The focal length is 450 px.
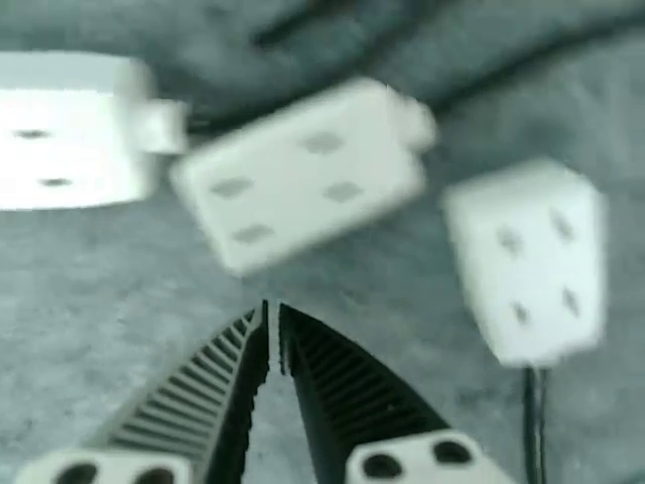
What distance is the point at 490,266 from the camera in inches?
4.32

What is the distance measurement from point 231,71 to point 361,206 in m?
0.048

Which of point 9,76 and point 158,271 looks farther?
point 158,271

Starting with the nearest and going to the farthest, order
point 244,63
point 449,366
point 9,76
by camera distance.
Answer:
point 9,76 < point 244,63 < point 449,366

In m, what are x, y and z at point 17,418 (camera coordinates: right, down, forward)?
(-0.095, 0.055, 0.142)

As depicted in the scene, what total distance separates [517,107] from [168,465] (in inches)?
4.43

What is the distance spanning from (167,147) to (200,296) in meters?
0.048

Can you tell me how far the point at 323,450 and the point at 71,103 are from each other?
82mm

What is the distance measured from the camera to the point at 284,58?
0.372ft

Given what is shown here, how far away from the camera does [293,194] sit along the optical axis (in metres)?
0.101

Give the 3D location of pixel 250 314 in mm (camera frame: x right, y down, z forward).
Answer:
(-18, 18, 116)

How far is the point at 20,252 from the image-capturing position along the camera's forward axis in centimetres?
12.6

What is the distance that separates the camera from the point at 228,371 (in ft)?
0.314

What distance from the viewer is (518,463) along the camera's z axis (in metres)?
0.151

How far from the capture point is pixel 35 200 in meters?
0.103

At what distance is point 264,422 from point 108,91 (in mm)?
105

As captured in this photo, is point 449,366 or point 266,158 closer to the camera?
point 266,158

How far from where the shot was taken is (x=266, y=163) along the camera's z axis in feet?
0.322

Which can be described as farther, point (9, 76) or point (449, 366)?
point (449, 366)

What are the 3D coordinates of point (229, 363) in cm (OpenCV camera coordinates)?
(-2.0, 2.6, 9.8)

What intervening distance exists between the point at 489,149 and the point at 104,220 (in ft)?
0.346

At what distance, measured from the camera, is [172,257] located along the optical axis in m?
0.128

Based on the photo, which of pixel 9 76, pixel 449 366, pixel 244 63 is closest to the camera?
pixel 9 76
